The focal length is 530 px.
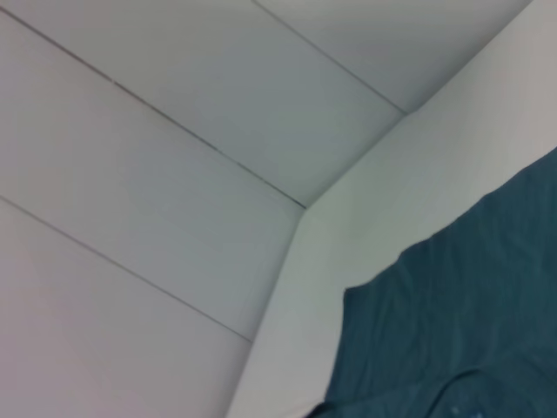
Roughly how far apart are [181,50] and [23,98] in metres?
0.33

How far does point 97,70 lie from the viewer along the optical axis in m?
1.13

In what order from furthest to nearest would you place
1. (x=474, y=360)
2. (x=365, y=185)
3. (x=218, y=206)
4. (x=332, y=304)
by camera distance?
(x=218, y=206), (x=365, y=185), (x=332, y=304), (x=474, y=360)

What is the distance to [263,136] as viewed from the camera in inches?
46.65

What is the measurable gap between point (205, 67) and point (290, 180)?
0.34 meters

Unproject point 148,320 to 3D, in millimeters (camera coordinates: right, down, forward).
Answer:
(-264, 213, 1040)

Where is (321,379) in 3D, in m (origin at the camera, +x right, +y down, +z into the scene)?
(0.052, 0.229, 0.723)

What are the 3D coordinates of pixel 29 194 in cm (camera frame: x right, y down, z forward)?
(-48.1, -3.2, 100.9)

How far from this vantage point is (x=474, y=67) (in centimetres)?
89.2

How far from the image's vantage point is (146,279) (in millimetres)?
1067

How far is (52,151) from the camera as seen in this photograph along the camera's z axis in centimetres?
105.7

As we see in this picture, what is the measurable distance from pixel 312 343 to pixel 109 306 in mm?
425

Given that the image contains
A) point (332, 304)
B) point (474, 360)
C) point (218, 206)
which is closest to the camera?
point (474, 360)

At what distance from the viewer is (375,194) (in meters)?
0.96

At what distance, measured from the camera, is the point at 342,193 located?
3.743 ft

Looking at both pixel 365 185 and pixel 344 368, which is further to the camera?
pixel 365 185

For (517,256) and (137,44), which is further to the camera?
(137,44)

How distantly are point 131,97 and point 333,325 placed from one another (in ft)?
2.30

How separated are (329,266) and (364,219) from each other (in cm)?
10.6

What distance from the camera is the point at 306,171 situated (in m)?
1.24

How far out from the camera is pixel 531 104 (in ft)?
2.14

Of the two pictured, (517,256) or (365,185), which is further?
(365,185)

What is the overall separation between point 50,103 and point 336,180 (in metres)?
0.64
